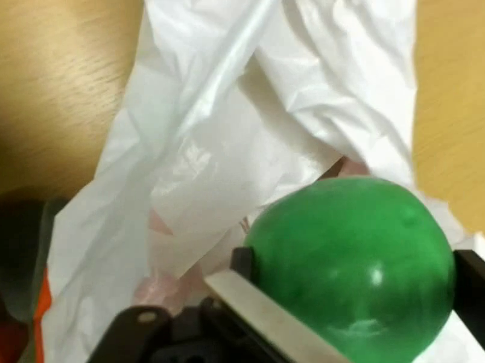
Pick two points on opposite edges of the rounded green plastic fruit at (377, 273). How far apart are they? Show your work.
Actual size: about 6.6 cm
Endpoints: (281, 199), (443, 324)
Apparent size = sqrt((443 - 281)^2 + (324 - 199)^2) = 205 px
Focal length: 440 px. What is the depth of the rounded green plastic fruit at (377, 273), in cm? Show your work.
Distance = focal length * actual size / apparent size = 440 * 6.6 / 205 = 14.2 cm
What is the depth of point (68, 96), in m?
0.298
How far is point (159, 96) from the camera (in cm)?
26.2
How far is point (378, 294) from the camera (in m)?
0.128
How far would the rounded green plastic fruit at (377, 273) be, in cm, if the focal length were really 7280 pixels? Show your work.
Distance = focal length * actual size / apparent size = 7280 * 6.6 / 205 = 234.4 cm
